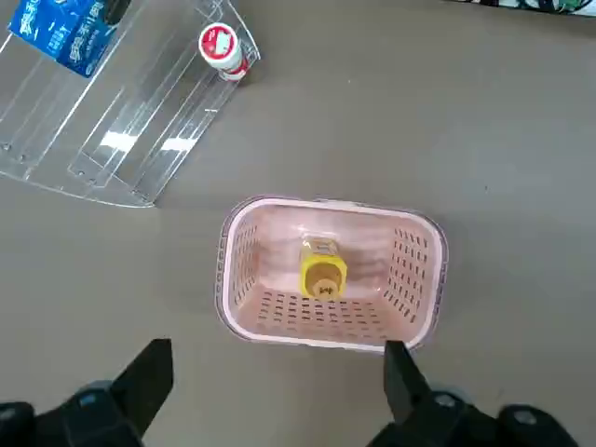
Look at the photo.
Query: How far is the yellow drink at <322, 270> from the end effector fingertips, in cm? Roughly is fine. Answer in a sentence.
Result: The yellow drink at <322, 270> sits 30 cm from the gripper's fingertips.
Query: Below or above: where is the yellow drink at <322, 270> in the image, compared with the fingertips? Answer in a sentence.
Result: The yellow drink at <322, 270> appears above the fingertips in the image.
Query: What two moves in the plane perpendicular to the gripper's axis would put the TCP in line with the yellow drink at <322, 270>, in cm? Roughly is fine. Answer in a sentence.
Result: The in-plane displacement from the gripper axis to the yellow drink at <322, 270> amounts to 3 cm to the right and 4 cm down.
